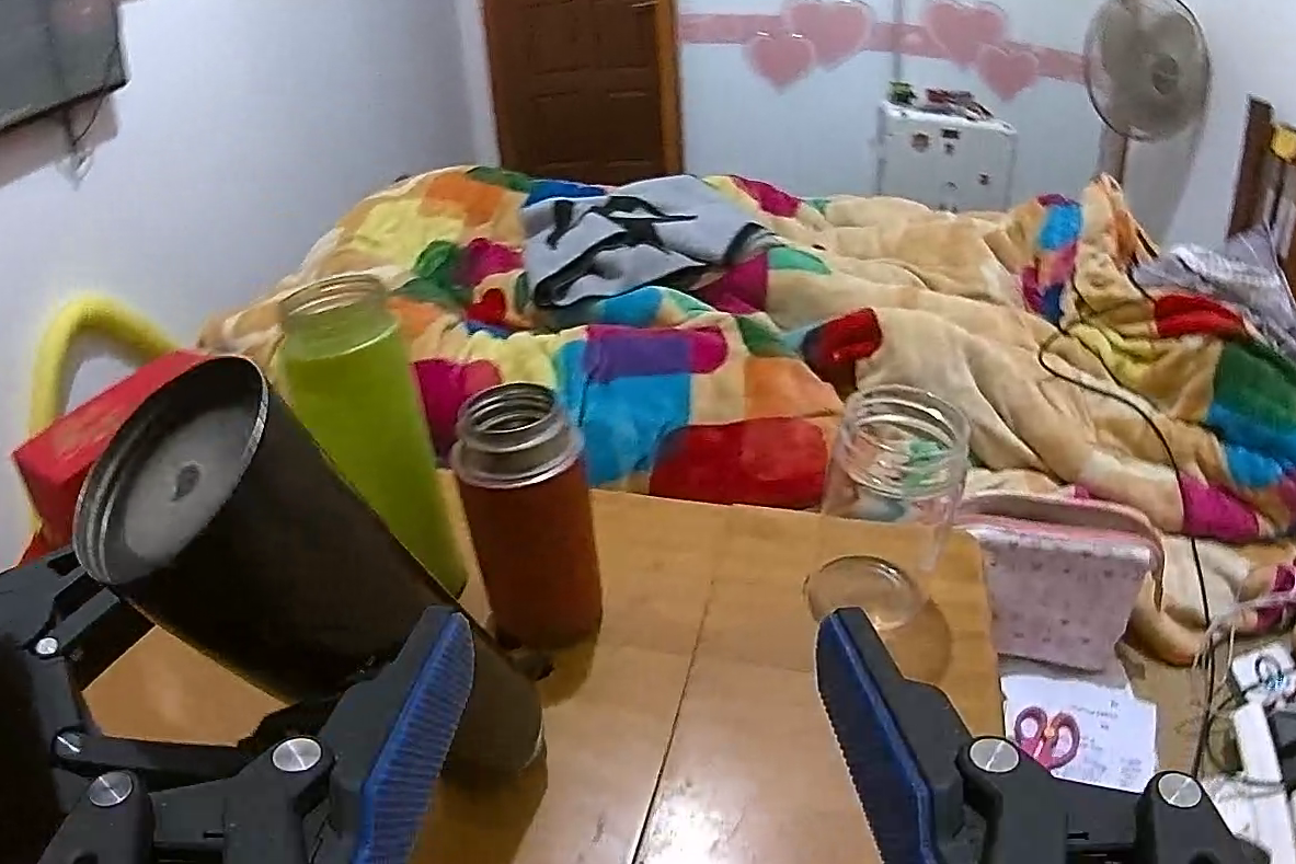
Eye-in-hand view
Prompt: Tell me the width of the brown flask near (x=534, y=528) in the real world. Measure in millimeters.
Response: 58 mm

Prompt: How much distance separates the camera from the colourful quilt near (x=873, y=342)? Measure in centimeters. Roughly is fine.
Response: 66 cm

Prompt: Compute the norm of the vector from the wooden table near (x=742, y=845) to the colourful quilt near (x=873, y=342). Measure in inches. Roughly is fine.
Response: 21 in

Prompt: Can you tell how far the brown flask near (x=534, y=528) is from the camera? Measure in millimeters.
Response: 296 mm

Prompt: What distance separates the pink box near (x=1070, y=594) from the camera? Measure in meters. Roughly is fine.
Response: 0.45 m

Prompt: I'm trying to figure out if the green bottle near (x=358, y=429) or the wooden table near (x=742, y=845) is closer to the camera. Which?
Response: The wooden table

